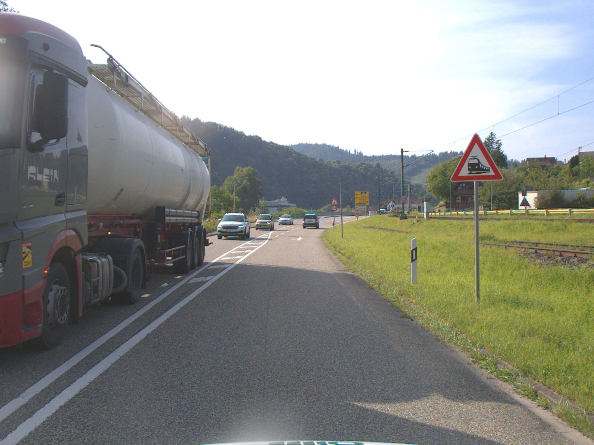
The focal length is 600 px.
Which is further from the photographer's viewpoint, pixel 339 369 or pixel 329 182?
pixel 329 182

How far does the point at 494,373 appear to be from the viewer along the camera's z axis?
5.95 metres

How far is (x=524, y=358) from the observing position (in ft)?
19.6

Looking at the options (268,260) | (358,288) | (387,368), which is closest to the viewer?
(387,368)

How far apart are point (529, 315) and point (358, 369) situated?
3185mm

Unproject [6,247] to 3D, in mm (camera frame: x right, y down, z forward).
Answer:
(-3094, 250, 6319)

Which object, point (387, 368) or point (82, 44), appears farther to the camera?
point (82, 44)

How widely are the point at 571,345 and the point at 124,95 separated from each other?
8.85 meters

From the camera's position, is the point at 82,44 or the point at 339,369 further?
the point at 82,44

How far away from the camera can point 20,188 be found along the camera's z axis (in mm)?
6395

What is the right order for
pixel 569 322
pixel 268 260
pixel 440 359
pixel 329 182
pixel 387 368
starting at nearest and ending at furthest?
pixel 387 368, pixel 440 359, pixel 569 322, pixel 268 260, pixel 329 182

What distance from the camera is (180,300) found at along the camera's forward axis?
10.7 metres

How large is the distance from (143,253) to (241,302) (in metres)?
2.08

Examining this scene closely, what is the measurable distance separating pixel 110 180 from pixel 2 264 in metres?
3.48

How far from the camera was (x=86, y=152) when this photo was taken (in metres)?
7.69

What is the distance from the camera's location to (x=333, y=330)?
26.8 feet

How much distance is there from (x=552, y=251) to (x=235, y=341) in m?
10.8

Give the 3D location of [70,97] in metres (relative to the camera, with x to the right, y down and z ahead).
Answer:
(-2.60, -1.37, 6.83)

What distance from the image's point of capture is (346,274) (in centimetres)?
1617

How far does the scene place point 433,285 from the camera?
1120cm

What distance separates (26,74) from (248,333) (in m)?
3.97

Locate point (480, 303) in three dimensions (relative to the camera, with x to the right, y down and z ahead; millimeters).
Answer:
(2849, 1197, 9361)

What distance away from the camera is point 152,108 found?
13.0 meters
